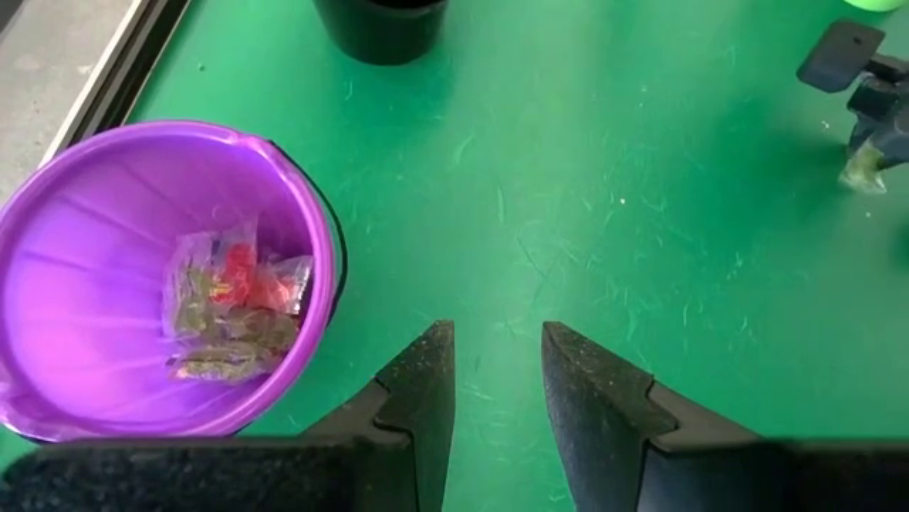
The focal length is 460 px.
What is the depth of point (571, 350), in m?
0.088
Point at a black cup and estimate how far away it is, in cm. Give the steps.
Location: (384, 30)
Edges: (328, 32), (438, 32)
Apparent size = 438 - 328 = 110 px
True size ~ 9.2 cm
Depth = focal length * true size / apparent size = 460 * 9.2 / 110 = 38.5 cm
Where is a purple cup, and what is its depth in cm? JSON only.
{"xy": [162, 179], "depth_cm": 26.9}
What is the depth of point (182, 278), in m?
0.304
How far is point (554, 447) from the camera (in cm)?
35.3
